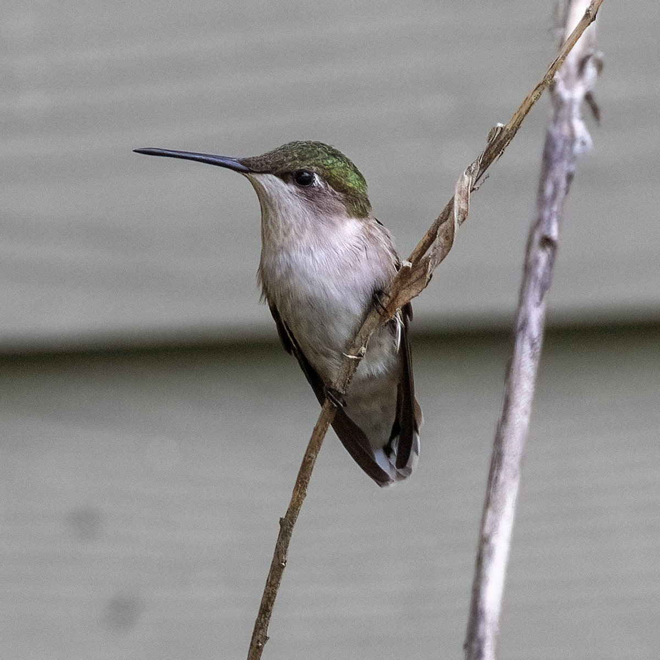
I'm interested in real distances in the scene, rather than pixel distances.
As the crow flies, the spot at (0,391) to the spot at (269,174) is 3 in.
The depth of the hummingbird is 9 in.
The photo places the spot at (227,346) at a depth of 10 in.
